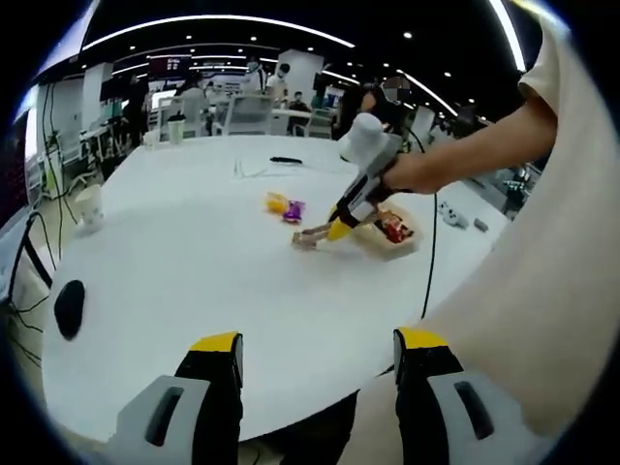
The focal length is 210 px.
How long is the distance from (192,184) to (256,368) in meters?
0.481

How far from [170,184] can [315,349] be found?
1.764 ft

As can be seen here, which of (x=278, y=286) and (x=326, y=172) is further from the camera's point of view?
(x=326, y=172)

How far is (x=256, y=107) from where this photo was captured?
1.608 meters

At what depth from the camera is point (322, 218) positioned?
0.462m

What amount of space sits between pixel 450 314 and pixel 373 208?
25.0cm

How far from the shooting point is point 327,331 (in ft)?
0.818

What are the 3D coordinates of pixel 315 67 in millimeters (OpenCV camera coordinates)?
(26, -4769, 4325)

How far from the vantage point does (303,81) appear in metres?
4.269

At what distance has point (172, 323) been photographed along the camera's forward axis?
0.659ft

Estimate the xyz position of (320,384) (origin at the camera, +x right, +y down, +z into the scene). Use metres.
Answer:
(0.007, 0.166, 0.191)

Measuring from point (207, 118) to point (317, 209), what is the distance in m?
2.542

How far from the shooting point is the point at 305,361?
0.211 metres

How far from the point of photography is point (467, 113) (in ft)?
4.447

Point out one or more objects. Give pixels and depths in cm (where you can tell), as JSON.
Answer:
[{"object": "paper cup", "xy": [90, 205]}, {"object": "packets", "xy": [286, 207], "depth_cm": 44.4}, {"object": "container", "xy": [406, 250], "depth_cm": 43.6}, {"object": "black mouse", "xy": [70, 307]}]

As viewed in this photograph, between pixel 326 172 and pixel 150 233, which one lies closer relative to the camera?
pixel 150 233

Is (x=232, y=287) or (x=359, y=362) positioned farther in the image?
(x=232, y=287)

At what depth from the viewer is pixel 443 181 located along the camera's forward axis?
249 millimetres
